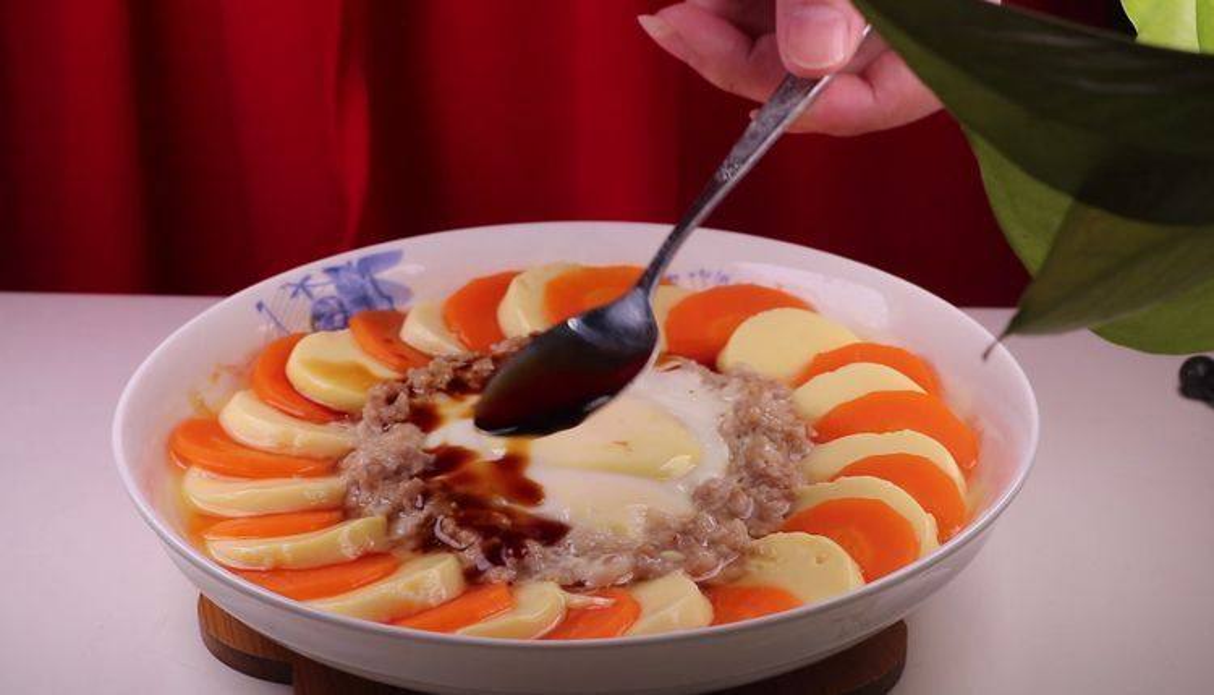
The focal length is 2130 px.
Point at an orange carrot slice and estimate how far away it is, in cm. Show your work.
Pixel: (902, 418)
Endpoints: (823, 415), (976, 434)
Size in pixels = sqrt((976 - 823)^2 + (434 - 415)^2) = 154 px
True size ≈ 3.8 cm
Distance from the camera = focal length * true size / size in pixels = 2130 * 3.8 / 154 = 52.6 cm
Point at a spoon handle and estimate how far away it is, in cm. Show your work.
Pixel: (750, 154)
Endpoints: (636, 284), (866, 28)
Size in pixels = sqrt((866 - 636)^2 + (284 - 28)^2) = 344 px
True size ≈ 8.0 cm
Distance from the camera = focal length * true size / size in pixels = 2130 * 8.0 / 344 = 49.5 cm
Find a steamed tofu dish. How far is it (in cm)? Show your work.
Pixel: (596, 496)
Endpoints: (182, 477), (978, 457)
Size in pixels = sqrt((978 - 182)^2 + (477 - 457)^2) = 796 px
True size ≈ 18.6 cm
Distance from the camera = focal length * true size / size in pixels = 2130 * 18.6 / 796 = 49.8 cm
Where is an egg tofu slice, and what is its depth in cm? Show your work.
Pixel: (303, 546)
Endpoints: (212, 556), (386, 537)
Size in pixels = sqrt((386 - 212)^2 + (556 - 537)^2) = 175 px
True size ≈ 3.9 cm
Distance from the camera = focal length * true size / size in pixels = 2130 * 3.9 / 175 = 47.5 cm
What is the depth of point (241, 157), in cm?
73.3
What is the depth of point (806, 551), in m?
0.465
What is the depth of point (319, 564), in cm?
47.3
